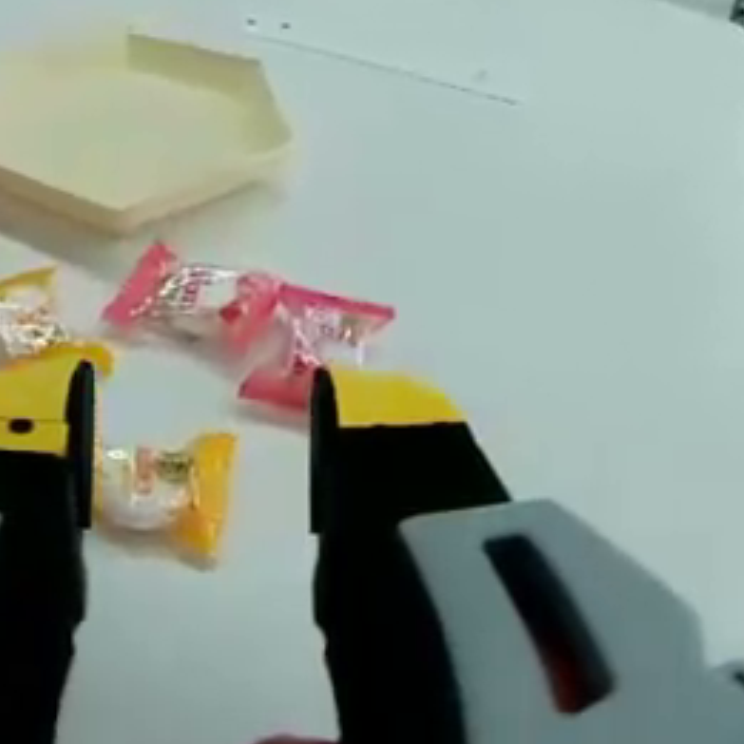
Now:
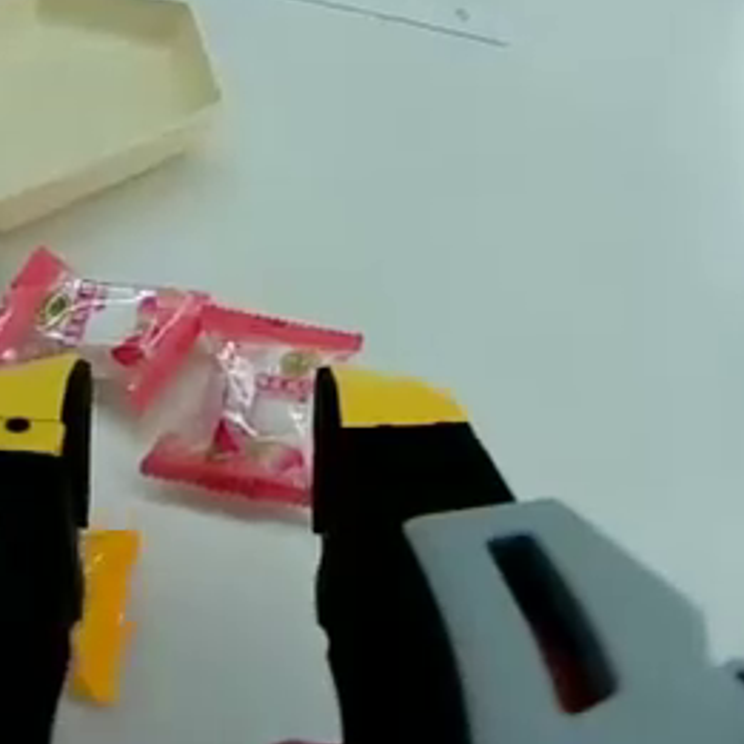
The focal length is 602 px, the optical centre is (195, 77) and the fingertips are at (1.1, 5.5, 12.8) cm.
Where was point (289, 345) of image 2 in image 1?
[343, 312]
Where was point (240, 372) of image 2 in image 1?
[310, 326]
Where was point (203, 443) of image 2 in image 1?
[285, 372]
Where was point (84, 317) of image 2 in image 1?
[196, 288]
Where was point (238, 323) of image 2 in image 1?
[305, 297]
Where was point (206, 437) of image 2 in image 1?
[287, 368]
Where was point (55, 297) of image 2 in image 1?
[172, 276]
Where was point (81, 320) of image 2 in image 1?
[193, 290]
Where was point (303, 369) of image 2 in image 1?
[354, 328]
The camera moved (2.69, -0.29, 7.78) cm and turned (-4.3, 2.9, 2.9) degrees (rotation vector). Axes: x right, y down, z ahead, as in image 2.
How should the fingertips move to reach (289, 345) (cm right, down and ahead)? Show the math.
Match in image 1: (343, 312)
Lens distortion: noticeable, but triangulation still works here
Without the rotation = (343, 312) rotated by (4.3, -2.9, -2.9) degrees = (318, 252)
Shift in y = 252 - 345 = -93 px
Pixels from centre = 252 - 77 = 175 px
Depth = (focal length × move down - pixels from centre × move ahead) / shift = (602 × (-0.29) - 175 × 7.78) / (-93) = (-174.58 - 1361.5) / (-93) = -1536.08 / (-93) = 16.5 cm
Right of the camera ≈ 2.8 cm
Down from the camera ≈ 8.0 cm
Offset = (right, down, depth) - fingertips = (2.8, 8.0, 16.5) - (1.1, 5.5, 12.8) = (1.7, 2.5, 3.7) cm
If I closed now, would that point be between the fingertips? no
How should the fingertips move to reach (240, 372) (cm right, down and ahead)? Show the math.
Match in image 1: (310, 326)
Lens distortion: noticeable, but triangulation still works here
Without the rotation = (310, 326) rotated by (4.3, -2.9, -2.9) degrees = (287, 268)
Shift in y = 268 - 372 = -104 px
Pixels from centre = 268 - 77 = 191 px
Depth = (focal length × move down - pixels from centre × move ahead) / shift = (602 × (-0.29) - 191 × 7.78) / (-104) = (-174.58 - 1485.98) / (-104) = -1660.56 / (-104) = 16.0 cm
Right of the camera ≈ 1.3 cm
Down from the camera ≈ 8.6 cm
Offset = (right, down, depth) - fingertips = (1.3, 8.6, 16.0) - (1.1, 5.5, 12.8) = (0.2, 3.1, 3.2) cm
If I closed now, would that point be between the fingertips? no
